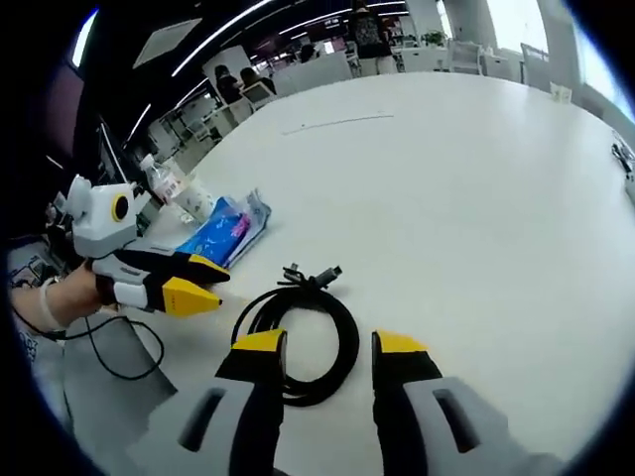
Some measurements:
- Is the camera closer to the blue packet at (223, 226) than to the white table at (467, 188)? Return JSON.
- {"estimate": false}
- As seen in the photo, which lies farther from the camera: the spot at (487, 215) or the spot at (195, 124)? Return JSON.
- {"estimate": "spot at (195, 124)"}
- Which is farther out, the spot at (297, 287) or the spot at (236, 76)? Return JSON.
- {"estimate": "spot at (236, 76)"}
- depth from camera for the spot at (333, 192)
Measure in meters. Return JSON.
- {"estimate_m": 0.266}
